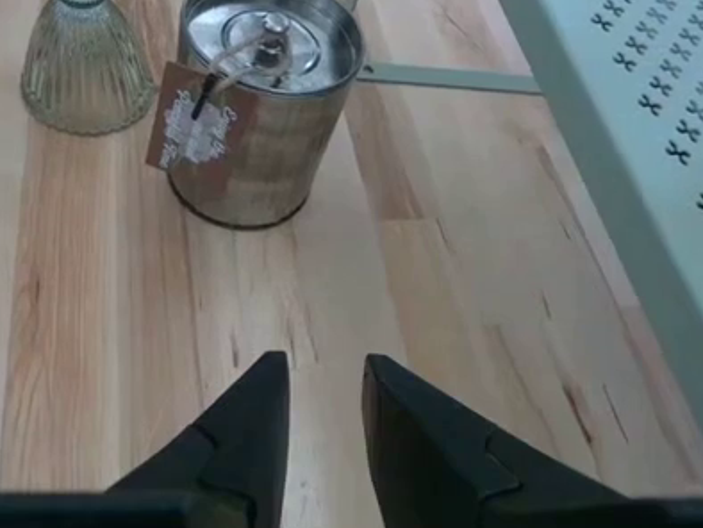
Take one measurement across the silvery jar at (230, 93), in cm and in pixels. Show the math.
Real size ≈ 7.2 cm
Edges: (165, 76), (335, 122)
Size in pixels = sqrt((335 - 165)^2 + (122 - 76)^2) = 176 px
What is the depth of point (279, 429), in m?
0.08
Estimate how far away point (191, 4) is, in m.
0.23
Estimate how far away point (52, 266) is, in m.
0.26
